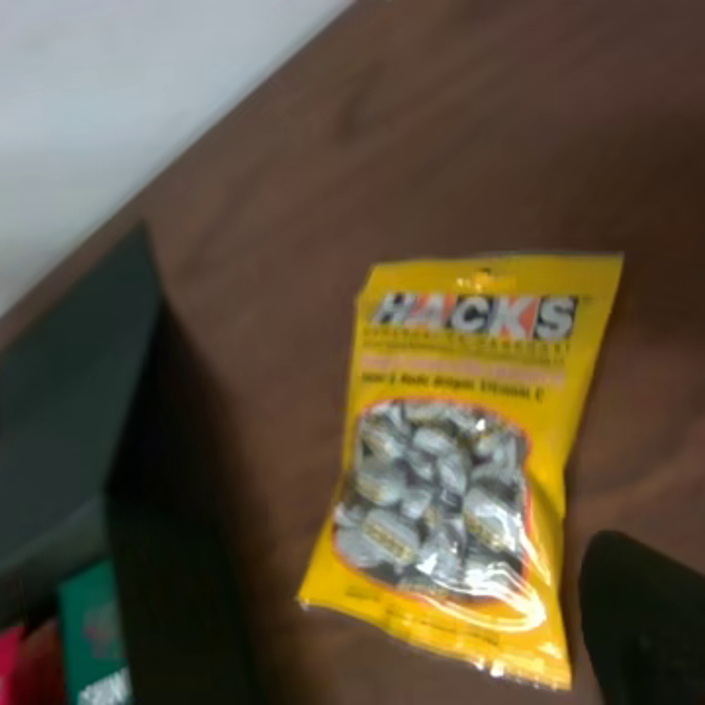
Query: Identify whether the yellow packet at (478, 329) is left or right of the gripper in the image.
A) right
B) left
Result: A) right
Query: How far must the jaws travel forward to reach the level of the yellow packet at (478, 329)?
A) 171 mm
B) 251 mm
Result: A) 171 mm
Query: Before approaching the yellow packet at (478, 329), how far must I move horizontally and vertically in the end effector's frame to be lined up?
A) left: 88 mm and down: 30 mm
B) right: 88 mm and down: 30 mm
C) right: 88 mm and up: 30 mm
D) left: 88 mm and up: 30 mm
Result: B) right: 88 mm and down: 30 mm
